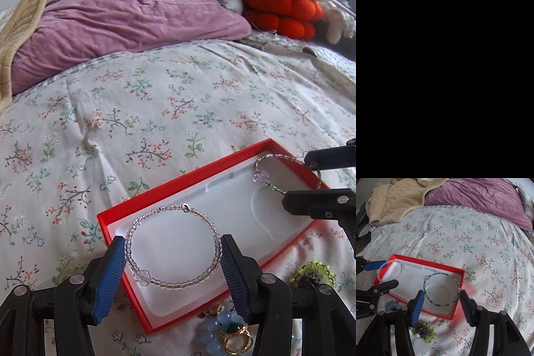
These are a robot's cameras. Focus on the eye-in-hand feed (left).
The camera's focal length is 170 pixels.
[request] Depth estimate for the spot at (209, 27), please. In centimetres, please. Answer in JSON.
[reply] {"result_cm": 51.1}
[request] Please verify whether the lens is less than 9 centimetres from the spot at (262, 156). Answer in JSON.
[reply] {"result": false}
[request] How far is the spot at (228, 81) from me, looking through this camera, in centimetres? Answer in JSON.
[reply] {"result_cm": 34.3}
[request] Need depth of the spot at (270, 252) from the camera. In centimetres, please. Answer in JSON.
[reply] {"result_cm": 13.3}
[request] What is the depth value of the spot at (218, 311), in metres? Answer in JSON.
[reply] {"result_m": 0.136}
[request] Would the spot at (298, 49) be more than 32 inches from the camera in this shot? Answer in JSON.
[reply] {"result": false}
